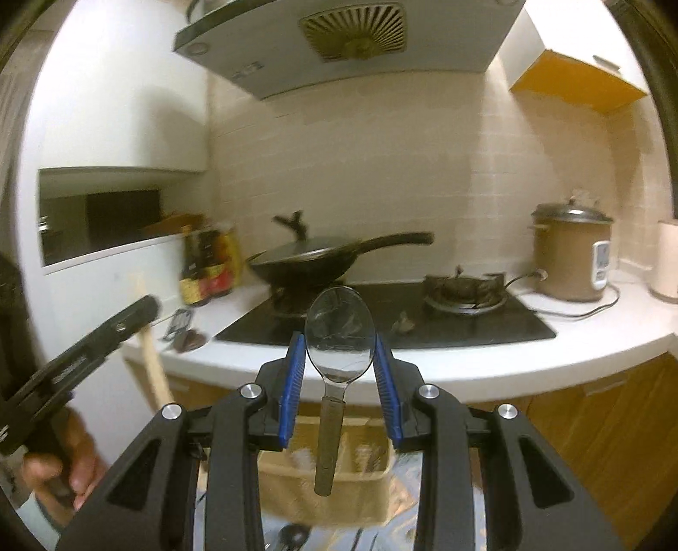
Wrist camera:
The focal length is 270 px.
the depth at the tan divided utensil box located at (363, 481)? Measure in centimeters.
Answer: Estimated at 17.8 centimeters.
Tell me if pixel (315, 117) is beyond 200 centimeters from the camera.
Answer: no
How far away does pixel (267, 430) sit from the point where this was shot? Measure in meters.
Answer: The depth is 0.068 meters.
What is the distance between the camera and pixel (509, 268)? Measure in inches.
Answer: Pixel (509, 268) sits about 32.5 inches away.
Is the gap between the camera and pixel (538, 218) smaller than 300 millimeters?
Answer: no
